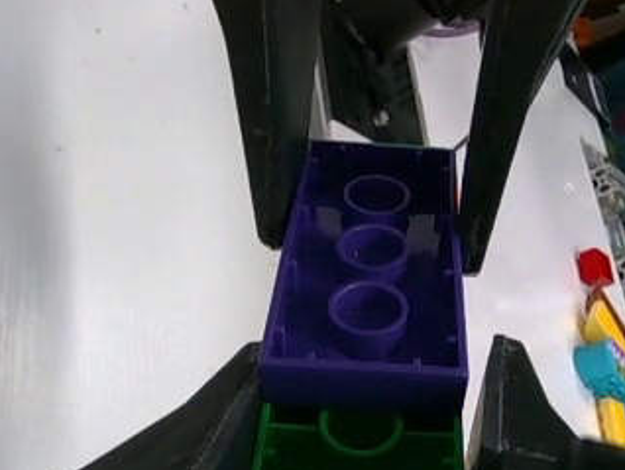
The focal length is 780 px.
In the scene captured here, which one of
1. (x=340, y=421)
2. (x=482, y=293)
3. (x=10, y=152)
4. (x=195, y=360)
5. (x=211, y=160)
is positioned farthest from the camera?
(x=482, y=293)

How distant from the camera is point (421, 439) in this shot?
118 mm

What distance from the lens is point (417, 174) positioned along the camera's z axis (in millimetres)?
160

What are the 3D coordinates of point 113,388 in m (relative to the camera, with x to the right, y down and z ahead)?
(-0.079, 0.061, 0.309)

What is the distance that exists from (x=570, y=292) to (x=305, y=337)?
0.646 meters

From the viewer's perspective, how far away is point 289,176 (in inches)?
5.77

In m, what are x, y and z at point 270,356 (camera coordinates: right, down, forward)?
(-0.006, 0.019, 0.118)

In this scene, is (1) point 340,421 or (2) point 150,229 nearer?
(1) point 340,421

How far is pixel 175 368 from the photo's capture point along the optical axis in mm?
335

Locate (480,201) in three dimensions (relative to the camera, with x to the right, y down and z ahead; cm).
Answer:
(3.0, -0.6, 13.6)

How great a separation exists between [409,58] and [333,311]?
530mm

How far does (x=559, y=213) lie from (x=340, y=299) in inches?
27.38

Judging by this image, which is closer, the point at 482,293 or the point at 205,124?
the point at 205,124

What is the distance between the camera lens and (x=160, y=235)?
1.180 ft

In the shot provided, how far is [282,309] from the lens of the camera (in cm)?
12.7

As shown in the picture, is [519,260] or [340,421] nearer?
[340,421]

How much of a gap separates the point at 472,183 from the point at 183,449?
0.069m

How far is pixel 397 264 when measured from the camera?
135mm

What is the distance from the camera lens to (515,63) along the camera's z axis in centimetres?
12.2

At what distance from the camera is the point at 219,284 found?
376 millimetres

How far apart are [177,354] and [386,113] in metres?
0.273

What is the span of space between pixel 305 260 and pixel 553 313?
580 millimetres

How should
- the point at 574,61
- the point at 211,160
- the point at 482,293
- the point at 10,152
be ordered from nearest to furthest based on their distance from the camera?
the point at 10,152
the point at 211,160
the point at 482,293
the point at 574,61
